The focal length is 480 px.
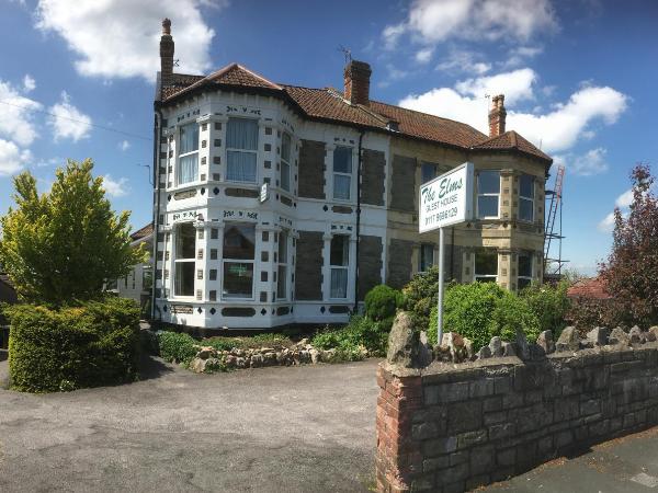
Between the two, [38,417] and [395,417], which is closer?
[395,417]

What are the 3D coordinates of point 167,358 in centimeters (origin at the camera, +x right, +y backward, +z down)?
(-398, -1178, 277)

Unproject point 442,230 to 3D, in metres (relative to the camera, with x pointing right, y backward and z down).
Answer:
(1.42, -6.01, -0.20)

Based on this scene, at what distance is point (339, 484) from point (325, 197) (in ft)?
39.8

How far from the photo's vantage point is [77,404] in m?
8.18

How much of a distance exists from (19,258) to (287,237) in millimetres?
7289

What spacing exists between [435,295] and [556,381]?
930 cm

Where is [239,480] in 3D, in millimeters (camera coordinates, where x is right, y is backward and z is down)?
(-933, -5000, 2444)

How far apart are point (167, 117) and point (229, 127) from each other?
258 cm

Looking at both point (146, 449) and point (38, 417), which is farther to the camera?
point (38, 417)

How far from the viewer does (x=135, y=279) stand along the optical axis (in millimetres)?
31062

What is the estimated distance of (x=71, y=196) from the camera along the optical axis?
1130 cm

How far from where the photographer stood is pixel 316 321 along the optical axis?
15.9 metres

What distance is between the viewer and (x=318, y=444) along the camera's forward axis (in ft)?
20.5

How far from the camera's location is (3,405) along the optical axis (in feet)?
26.2

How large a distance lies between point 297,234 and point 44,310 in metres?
7.93

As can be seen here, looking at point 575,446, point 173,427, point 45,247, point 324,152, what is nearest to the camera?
point 575,446

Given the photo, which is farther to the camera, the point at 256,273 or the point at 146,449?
the point at 256,273

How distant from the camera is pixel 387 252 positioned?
17406 mm

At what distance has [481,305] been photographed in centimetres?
969

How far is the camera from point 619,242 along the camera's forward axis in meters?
9.23

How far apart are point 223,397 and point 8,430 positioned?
10.8ft

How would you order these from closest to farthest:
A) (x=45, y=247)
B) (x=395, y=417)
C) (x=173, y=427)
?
(x=395, y=417) < (x=173, y=427) < (x=45, y=247)
